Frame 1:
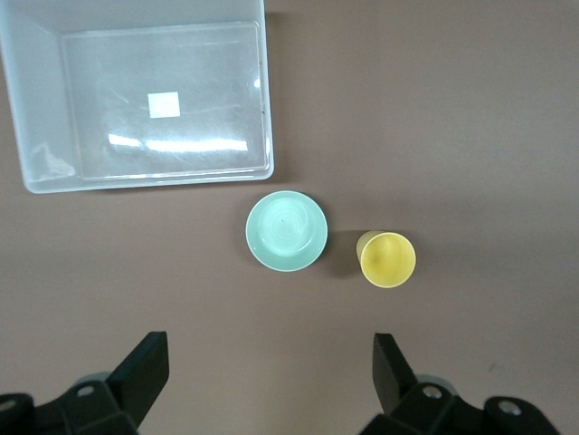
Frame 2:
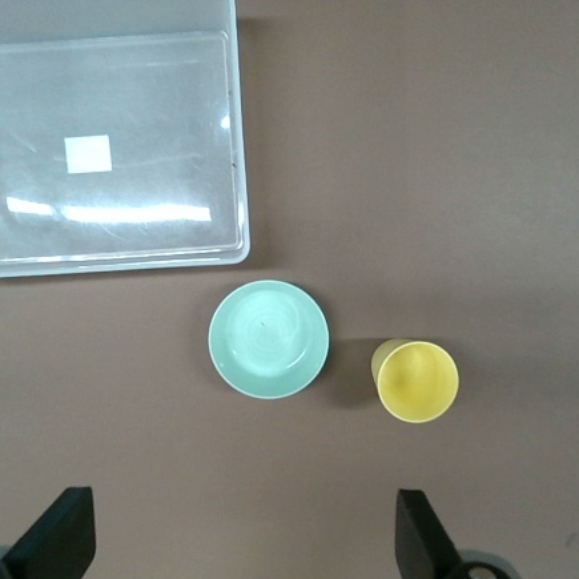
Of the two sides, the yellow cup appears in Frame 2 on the right.
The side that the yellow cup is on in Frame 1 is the right.
